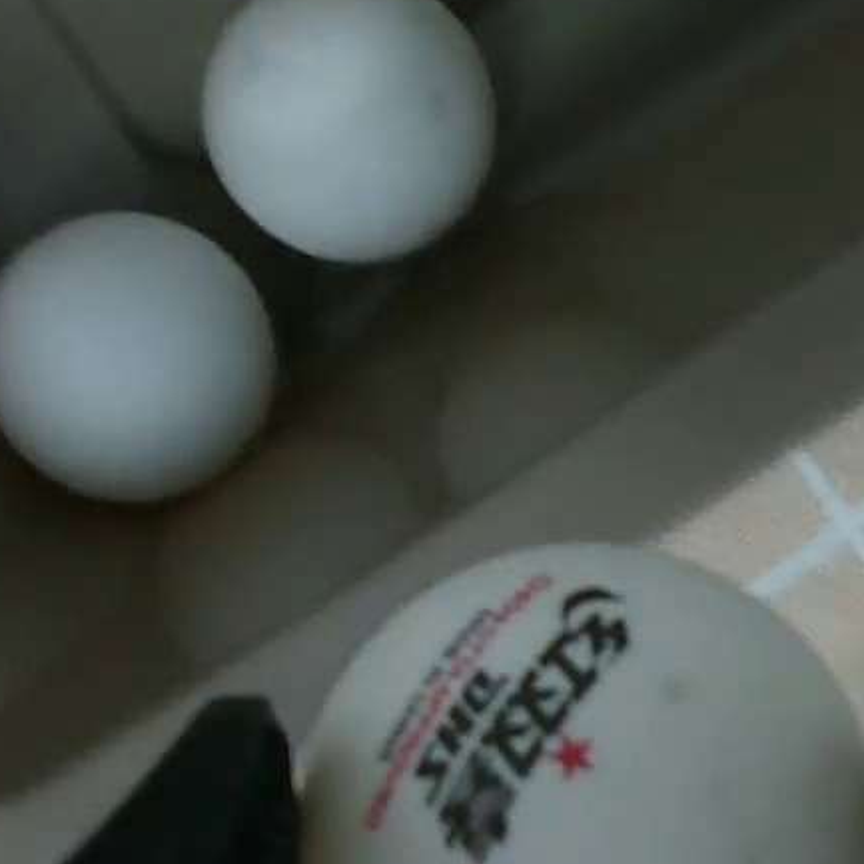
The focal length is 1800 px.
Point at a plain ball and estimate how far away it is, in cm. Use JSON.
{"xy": [124, 352], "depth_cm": 23.9}
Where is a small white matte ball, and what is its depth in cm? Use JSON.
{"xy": [589, 831], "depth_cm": 10.2}
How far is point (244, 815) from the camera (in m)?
0.099
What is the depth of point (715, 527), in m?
0.279
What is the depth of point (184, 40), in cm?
27.0
